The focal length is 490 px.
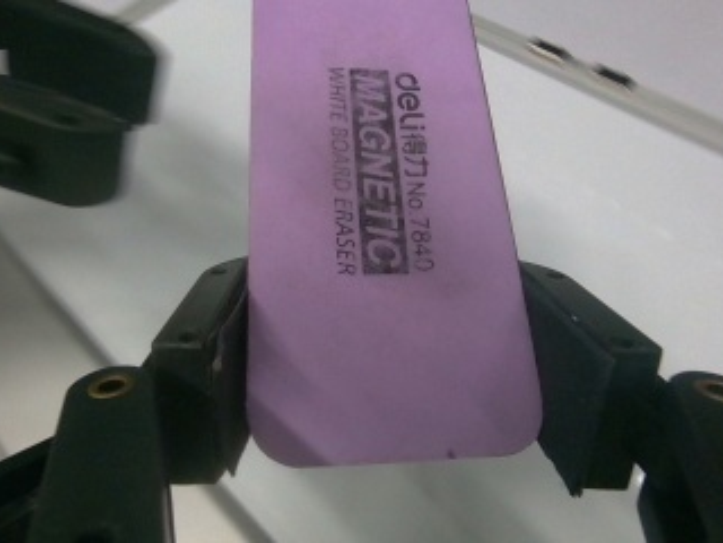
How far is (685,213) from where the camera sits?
0.669 ft

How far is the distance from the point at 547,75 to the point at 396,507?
0.206 meters

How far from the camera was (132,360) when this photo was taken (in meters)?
0.182

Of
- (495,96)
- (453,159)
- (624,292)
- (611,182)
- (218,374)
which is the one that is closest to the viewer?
(218,374)

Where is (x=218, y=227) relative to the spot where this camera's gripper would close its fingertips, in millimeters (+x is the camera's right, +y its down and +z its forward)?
(-64, -28, 97)

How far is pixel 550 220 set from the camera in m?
0.205

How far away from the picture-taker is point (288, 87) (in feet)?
0.290

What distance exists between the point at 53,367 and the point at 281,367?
0.504ft

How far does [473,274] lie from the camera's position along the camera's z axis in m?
0.079

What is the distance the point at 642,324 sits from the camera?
0.599ft

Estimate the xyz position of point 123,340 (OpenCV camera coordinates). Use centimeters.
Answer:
(-9.3, 2.7, 18.6)

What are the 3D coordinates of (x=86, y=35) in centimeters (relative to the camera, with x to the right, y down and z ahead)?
(-6.5, -5.6, 11.2)

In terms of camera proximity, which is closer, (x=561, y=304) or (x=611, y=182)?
(x=561, y=304)

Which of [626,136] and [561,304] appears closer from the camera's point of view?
[561,304]

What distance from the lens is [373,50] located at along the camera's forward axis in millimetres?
93

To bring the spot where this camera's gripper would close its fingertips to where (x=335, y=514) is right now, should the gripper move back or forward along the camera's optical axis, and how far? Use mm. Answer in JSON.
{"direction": "forward", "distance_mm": 43}

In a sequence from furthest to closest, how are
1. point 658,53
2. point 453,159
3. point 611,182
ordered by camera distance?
point 658,53, point 611,182, point 453,159

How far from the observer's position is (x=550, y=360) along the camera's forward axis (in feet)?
0.243

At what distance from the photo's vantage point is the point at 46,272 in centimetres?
20.2

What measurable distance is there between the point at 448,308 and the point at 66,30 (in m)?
0.110

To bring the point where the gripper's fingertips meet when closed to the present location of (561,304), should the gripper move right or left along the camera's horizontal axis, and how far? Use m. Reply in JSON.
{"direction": "right", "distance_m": 0.028}

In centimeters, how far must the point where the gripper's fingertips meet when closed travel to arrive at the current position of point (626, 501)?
11.1

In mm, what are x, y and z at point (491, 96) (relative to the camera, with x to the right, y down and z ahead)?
(62, -84, 239)

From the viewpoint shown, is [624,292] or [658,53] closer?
[624,292]

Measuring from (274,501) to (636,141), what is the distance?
0.685ft

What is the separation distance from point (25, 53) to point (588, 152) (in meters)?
0.210
